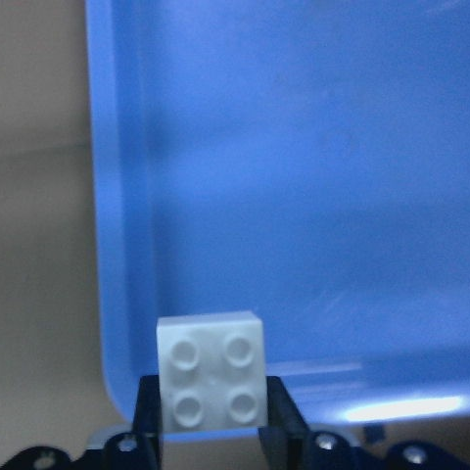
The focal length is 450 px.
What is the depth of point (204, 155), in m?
0.25
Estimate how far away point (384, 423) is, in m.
0.23
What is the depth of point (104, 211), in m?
0.24
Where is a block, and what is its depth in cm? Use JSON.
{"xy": [211, 357], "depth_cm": 13.5}
